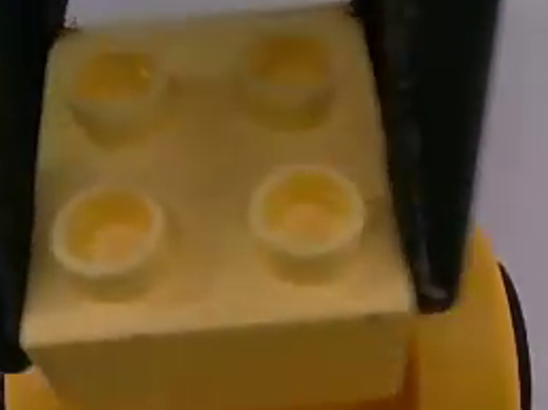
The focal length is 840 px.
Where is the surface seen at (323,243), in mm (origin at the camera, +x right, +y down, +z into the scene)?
(4, 3, 71)

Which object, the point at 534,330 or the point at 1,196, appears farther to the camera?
the point at 534,330

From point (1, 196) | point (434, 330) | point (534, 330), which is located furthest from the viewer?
point (534, 330)

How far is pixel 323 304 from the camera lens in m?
0.072

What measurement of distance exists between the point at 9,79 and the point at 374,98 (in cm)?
3.4

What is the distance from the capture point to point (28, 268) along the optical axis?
74mm

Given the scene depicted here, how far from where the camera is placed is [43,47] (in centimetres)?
8.8

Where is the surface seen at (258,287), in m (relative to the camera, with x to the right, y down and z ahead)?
(-0.001, 0.007, 0.072)

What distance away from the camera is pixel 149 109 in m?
0.081

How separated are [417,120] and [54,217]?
34mm

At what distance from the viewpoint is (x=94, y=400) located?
8.0 cm

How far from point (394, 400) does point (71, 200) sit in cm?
4.3

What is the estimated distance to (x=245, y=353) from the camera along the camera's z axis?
0.243ft

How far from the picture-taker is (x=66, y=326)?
0.234ft

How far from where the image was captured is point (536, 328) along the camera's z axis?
124 millimetres

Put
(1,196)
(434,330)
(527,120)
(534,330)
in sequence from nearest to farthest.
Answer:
(1,196), (434,330), (534,330), (527,120)

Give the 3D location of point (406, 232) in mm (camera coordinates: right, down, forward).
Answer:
(12, 2, 73)

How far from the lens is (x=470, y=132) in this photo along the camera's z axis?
0.223 ft

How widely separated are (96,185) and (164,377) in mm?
19

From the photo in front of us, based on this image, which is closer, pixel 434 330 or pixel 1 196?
pixel 1 196

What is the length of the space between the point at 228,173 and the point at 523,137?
8.2 cm
